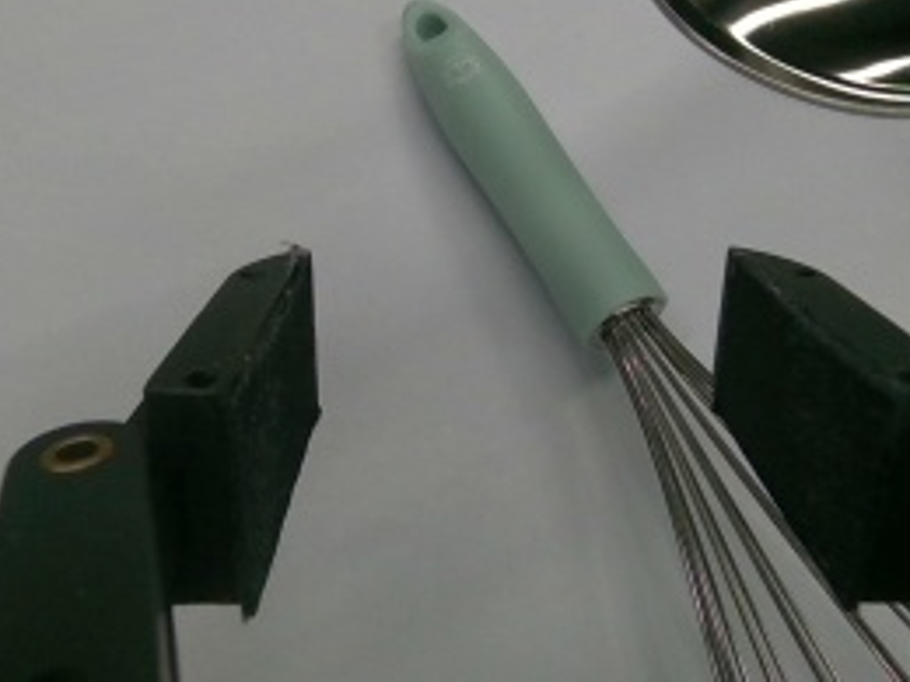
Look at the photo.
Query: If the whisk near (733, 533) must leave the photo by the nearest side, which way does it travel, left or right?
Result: Right.
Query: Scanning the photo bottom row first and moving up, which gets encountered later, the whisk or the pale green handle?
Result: The pale green handle.
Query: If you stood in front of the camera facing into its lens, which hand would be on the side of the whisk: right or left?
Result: Left.
